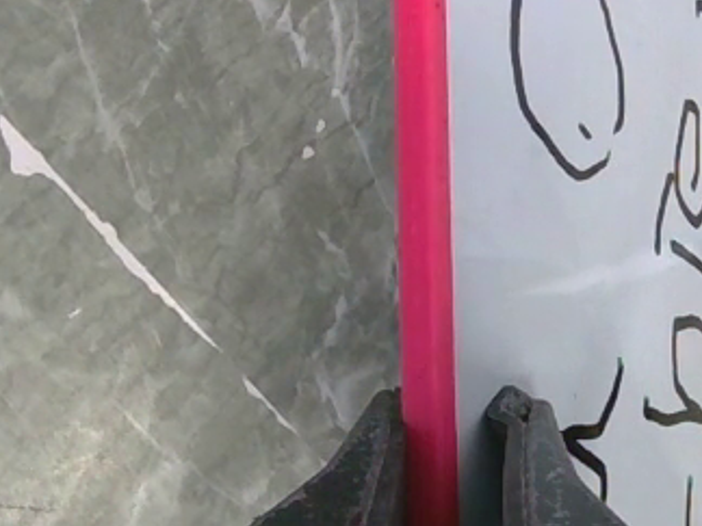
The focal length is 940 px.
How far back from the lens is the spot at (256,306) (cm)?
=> 33.4 cm
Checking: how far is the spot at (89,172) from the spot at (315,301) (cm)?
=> 8.5 cm
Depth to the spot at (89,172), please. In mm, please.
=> 330 mm
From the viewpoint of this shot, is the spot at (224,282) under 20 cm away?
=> No
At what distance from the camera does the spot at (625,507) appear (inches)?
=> 6.9 in
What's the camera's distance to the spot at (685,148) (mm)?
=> 216 mm
